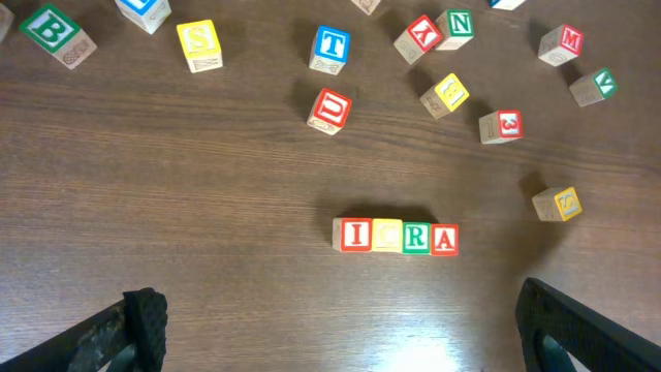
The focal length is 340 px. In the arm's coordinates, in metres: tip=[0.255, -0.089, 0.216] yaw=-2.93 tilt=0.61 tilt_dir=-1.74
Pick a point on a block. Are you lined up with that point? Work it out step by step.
Block: at (49, 27)
Where the gripper would land if it went straight down: (268, 246)
Gap right in the picture ≈ -0.175 m
Gap up in the picture ≈ 0.172 m
Picture right, in the arm's axes = (cos(yaw), sin(yaw)) = (cos(-2.93), sin(-2.93)) = (-0.978, -0.210)
Picture up, in the arm's axes = (-sin(yaw), cos(yaw)) = (0.210, -0.978)
Move = gap right × picture right + gap up × picture up = -0.175 × (-0.978, -0.210) + 0.172 × (0.210, -0.978) = (0.207, -0.131) m
Target = tip + move = (0.255, -0.089) + (0.207, -0.131) = (0.462, -0.220) m
Distance to move = √(0.207² + (-0.131)²) = 0.245 m
Lined up (within 0.02 m)? 0.245 ≥ 0.02, so no
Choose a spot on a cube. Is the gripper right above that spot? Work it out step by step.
Cube: at (420, 36)
Where the gripper would land if it went straight down: (268, 246)
Gap right in the picture ≈ 0.145 m
Gap up in the picture ≈ 0.211 m
Picture right, in the arm's axes = (cos(yaw), sin(yaw)) = (cos(-2.93), sin(-2.93)) = (-0.978, -0.210)
Picture up, in the arm's axes = (-sin(yaw), cos(yaw)) = (0.210, -0.978)
Move = gap right × picture right + gap up × picture up = 0.145 × (-0.978, -0.210) + 0.211 × (0.210, -0.978) = (-0.098, -0.237) m
Target = tip + move = (0.255, -0.089) + (-0.098, -0.237) = (0.157, -0.326) m
Distance to move = √((-0.098)² + (-0.237)²) = 0.256 m
Lined up (within 0.02 m)? 0.256 ≥ 0.02, so no
